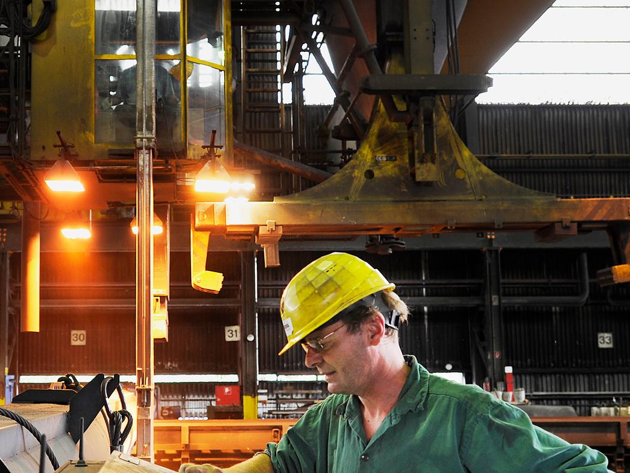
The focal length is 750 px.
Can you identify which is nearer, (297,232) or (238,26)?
(297,232)

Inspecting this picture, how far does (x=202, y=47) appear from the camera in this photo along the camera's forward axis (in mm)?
8484

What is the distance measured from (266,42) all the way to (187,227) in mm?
5845

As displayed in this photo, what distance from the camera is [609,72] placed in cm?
2088

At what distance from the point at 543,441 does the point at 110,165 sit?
6552 millimetres

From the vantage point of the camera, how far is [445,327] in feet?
60.8

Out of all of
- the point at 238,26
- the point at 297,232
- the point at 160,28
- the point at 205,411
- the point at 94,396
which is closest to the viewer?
the point at 94,396

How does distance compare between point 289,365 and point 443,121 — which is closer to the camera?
point 443,121

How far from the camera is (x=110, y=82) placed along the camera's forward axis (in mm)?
7981

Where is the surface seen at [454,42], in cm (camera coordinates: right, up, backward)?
(131, 184, -743)

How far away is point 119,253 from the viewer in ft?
57.5

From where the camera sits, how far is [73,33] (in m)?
8.01

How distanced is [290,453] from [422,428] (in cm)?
61

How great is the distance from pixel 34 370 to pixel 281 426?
866 centimetres

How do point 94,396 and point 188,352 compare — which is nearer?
point 94,396

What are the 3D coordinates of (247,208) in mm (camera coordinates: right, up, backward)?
(-610, 251, -6722)

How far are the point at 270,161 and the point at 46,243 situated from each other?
25.1 ft

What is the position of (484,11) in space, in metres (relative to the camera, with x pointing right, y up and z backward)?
(1.84, 2.47, -8.62)

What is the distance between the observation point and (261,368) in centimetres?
1754

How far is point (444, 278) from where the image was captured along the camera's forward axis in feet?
61.3

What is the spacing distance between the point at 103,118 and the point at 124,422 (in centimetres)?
415

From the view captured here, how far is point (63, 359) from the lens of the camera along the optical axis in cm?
1711

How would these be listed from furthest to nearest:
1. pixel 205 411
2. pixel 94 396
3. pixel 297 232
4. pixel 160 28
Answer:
pixel 205 411 > pixel 160 28 > pixel 297 232 > pixel 94 396
